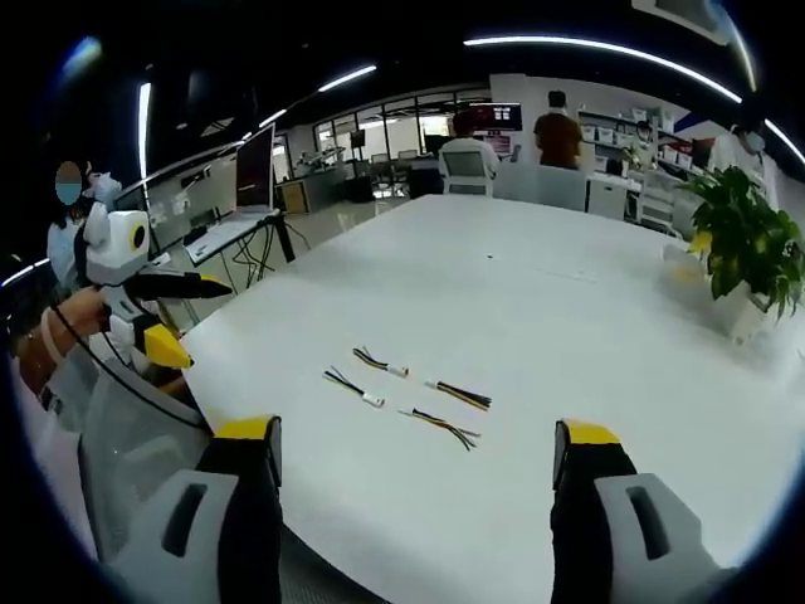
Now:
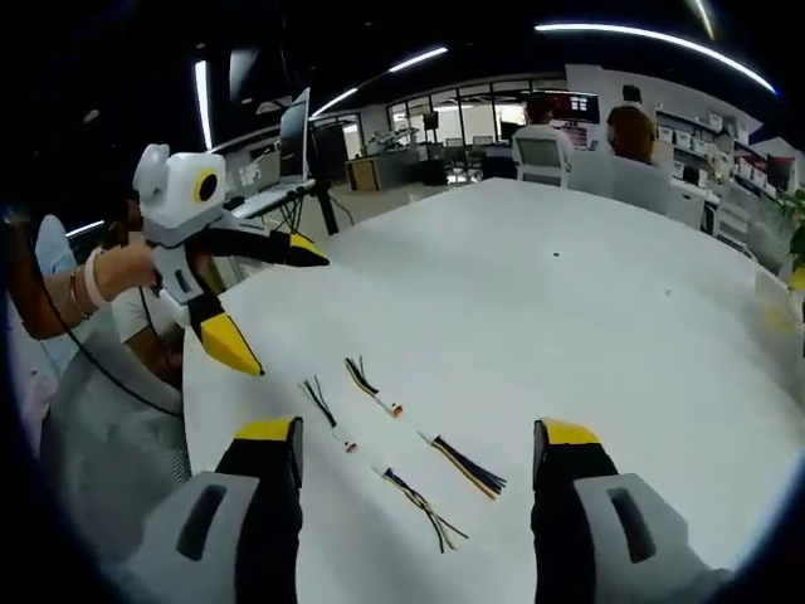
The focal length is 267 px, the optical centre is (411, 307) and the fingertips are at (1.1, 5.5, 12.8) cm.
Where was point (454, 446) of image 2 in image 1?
[450, 384]
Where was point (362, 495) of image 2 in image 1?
[400, 431]
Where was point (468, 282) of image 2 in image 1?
[428, 284]
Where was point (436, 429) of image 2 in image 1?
[436, 378]
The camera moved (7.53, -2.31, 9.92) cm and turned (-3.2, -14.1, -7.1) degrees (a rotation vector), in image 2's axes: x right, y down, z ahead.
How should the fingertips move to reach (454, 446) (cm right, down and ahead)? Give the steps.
In image 1: (450, 384)
Lens distortion: too large to triangulate
Depth by eye ~ 18.5 cm
Right of the camera ~ 3.4 cm
Down from the camera ~ 10.8 cm
Offset = (right, down, depth) - fingertips = (3.4, 10.8, 18.5) - (1.1, 5.5, 12.8) = (2.3, 5.3, 5.7) cm
Between the fingers? no
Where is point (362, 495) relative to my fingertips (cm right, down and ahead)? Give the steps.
In image 1: (400, 431)
Lens distortion: too large to triangulate
Depth by eye ~ 16.0 cm
Right of the camera ~ -3.6 cm
Down from the camera ~ 14.0 cm
Offset = (right, down, depth) - fingertips = (-3.6, 14.0, 16.0) - (1.1, 5.5, 12.8) = (-4.7, 8.5, 3.2) cm
Between the fingers? no
